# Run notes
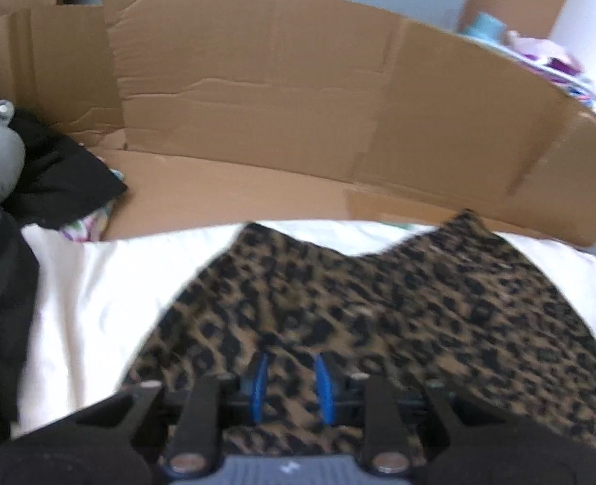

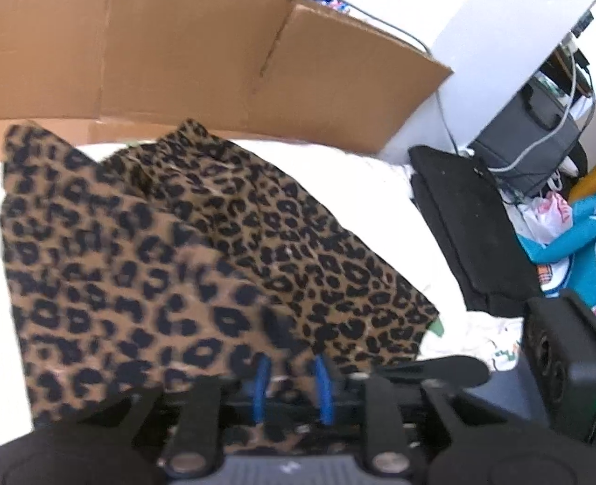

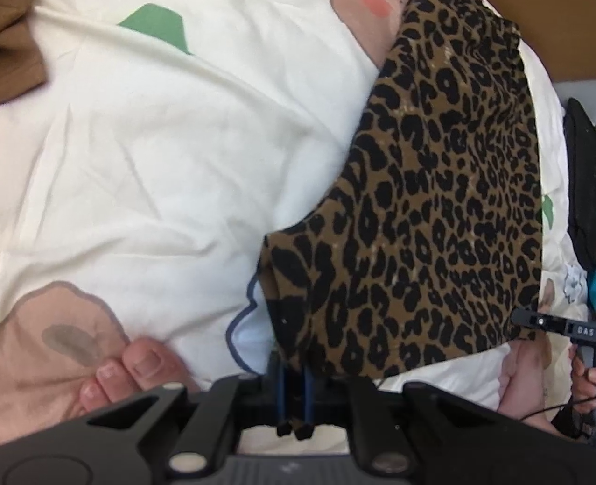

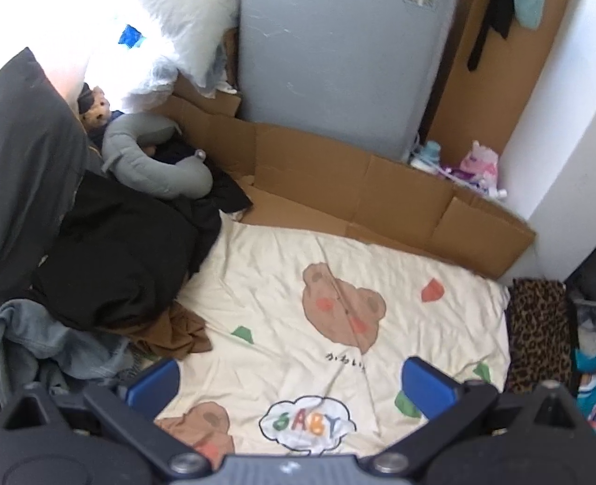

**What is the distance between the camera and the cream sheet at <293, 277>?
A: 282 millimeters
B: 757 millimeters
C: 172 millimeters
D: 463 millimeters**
B

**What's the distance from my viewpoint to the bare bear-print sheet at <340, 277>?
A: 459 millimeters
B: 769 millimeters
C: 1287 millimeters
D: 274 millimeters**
B

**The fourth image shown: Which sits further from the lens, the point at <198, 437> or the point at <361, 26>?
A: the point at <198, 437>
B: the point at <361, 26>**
B

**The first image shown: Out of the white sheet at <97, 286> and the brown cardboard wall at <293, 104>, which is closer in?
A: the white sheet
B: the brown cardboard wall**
A

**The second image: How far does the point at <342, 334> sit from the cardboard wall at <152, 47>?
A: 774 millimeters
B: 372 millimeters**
B

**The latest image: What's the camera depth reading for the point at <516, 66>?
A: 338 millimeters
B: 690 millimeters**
B

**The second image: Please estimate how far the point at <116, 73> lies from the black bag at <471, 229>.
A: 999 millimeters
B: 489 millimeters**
B

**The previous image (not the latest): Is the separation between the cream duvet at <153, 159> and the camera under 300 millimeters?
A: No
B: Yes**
B

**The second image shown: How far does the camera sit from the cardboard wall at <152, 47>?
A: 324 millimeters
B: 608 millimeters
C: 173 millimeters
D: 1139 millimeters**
A

